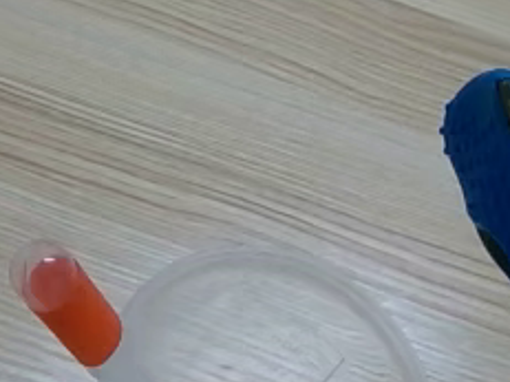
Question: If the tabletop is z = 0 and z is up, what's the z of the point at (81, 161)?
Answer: 0.0 cm

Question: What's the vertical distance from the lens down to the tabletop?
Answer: 26.8 cm

